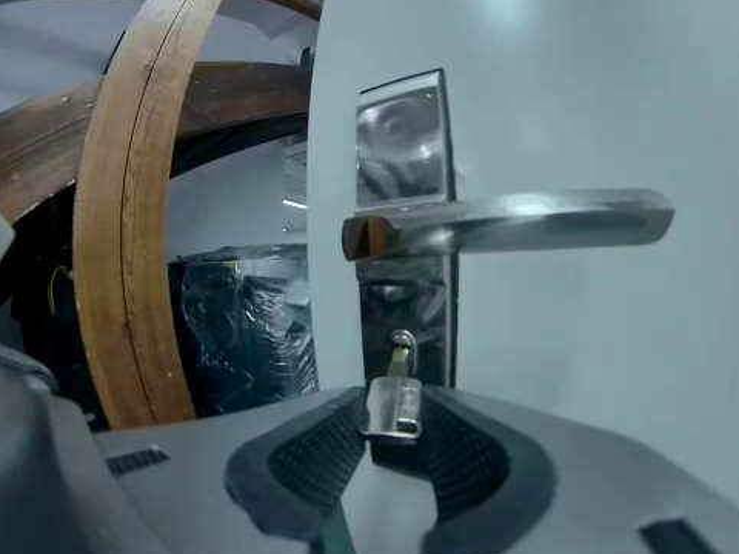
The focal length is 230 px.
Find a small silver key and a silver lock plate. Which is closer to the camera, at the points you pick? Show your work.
Small silver key: at (393, 403), depth ≈ 10.1 cm
Silver lock plate: at (405, 153), depth ≈ 14.4 cm
Depths: 10.1 < 14.4
Closer: small silver key
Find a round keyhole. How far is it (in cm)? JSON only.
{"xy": [399, 342], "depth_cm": 15.3}
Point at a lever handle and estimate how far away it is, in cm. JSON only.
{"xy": [516, 222], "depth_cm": 7.0}
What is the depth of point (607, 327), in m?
0.106
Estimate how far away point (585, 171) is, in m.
0.106
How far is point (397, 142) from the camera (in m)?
0.146
